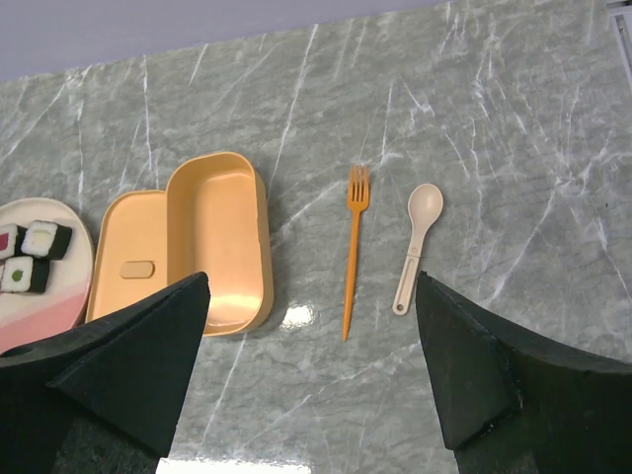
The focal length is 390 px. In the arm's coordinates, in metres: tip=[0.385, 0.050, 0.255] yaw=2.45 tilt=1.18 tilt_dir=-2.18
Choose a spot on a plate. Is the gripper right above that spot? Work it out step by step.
Plate: at (32, 318)
Spot straight below the gripper: (371, 325)
Error right in the picture ≈ -0.388 m
Error up in the picture ≈ 0.009 m
Picture right, in the arm's axes = (cos(yaw), sin(yaw)) = (cos(2.45), sin(2.45)) = (-0.770, 0.638)
Picture up, in the arm's axes = (-sin(yaw), cos(yaw)) = (-0.638, -0.770)
Move = error right × picture right + error up × picture up = -0.388 × (-0.770, 0.638) + 0.009 × (-0.638, -0.770) = (0.293, -0.254) m
New position = tip + move = (0.385, 0.050) + (0.293, -0.254) = (0.678, -0.204) m
Length of the move = √(0.293² + (-0.254)²) = 0.388 m
Lined up (within 0.02 m)? 0.388 ≥ 0.02, so no
